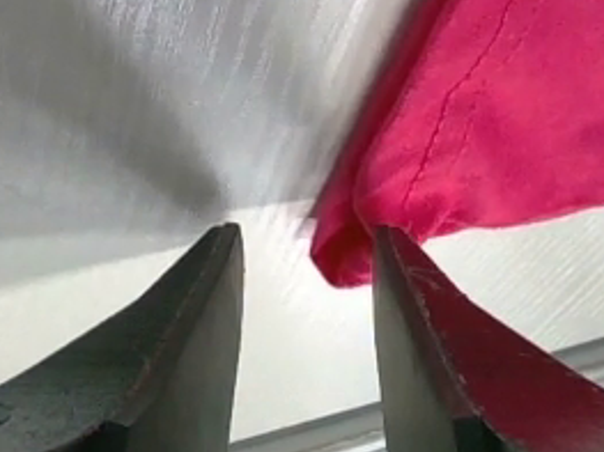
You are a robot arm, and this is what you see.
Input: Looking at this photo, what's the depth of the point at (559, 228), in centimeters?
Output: 22.1 cm
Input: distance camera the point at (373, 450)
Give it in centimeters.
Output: 33.3 cm
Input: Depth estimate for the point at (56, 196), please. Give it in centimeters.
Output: 12.7 cm
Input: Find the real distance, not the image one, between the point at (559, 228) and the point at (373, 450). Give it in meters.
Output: 0.143 m
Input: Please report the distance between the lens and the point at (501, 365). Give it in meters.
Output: 0.089 m
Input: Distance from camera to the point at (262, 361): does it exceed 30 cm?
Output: no
